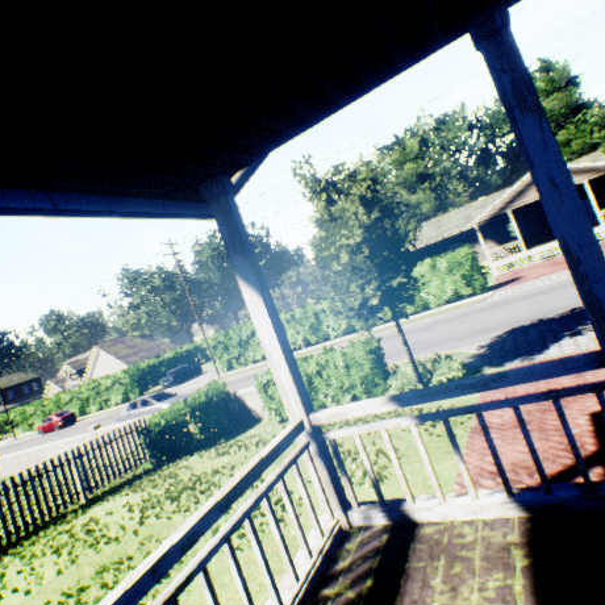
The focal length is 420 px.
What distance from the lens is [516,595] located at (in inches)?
106

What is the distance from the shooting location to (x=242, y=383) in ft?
86.6

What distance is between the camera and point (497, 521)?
3394 mm

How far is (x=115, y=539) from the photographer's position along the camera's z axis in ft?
20.9

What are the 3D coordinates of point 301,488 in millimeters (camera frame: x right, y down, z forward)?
(-23, 1611, 3689)

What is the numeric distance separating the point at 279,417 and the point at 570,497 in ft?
38.7

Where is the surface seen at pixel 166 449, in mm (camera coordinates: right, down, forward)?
(-4056, 4317, 12191)

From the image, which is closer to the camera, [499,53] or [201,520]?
[201,520]

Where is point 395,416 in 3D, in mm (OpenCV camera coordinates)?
(2061, 2587, 9848)

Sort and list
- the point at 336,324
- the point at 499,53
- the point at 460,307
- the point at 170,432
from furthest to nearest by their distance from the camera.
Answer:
the point at 336,324, the point at 460,307, the point at 170,432, the point at 499,53

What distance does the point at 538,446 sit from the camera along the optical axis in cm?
626

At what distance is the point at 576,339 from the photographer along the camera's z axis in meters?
11.9

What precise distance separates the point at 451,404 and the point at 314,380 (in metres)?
4.45

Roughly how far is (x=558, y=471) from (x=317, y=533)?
3.39m

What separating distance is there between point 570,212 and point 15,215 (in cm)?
374

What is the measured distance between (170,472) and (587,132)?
3150 inches

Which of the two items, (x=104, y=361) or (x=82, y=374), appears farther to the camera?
(x=82, y=374)

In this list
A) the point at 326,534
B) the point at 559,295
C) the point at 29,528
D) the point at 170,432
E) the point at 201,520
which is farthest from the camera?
the point at 559,295

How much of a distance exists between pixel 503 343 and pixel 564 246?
12.1 meters

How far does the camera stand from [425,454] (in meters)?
3.63

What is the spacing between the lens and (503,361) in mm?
12346

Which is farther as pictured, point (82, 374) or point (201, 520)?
point (82, 374)

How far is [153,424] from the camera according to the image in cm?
1214
